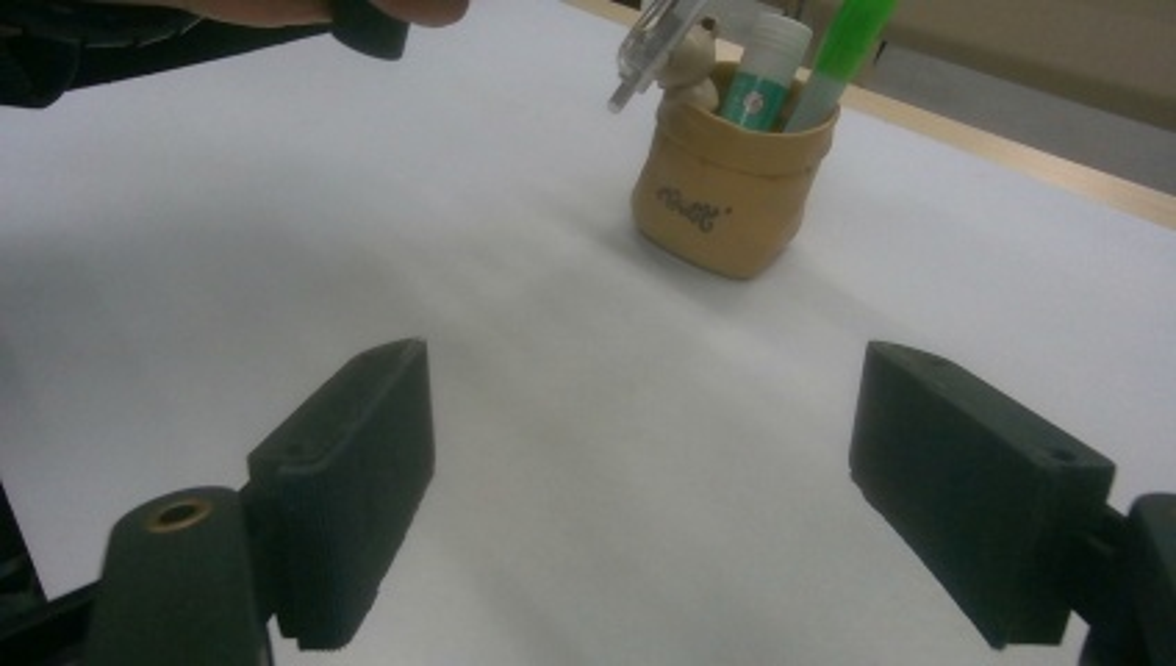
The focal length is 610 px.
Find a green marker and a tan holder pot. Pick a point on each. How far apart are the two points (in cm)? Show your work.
Green marker: at (822, 90), depth ≈ 24.9 cm
Tan holder pot: at (719, 192), depth ≈ 26.4 cm
Offset in the image plane ≈ 5.6 cm
Depth offset = 26.4 − 24.9 = 1.5 cm
Straight-line distance = √(offset in the image plane² + depth offset²) = √(5.6² + 1.5²) = 5.8 cm
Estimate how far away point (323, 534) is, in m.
0.064
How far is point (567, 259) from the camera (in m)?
0.300
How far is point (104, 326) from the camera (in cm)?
25.5
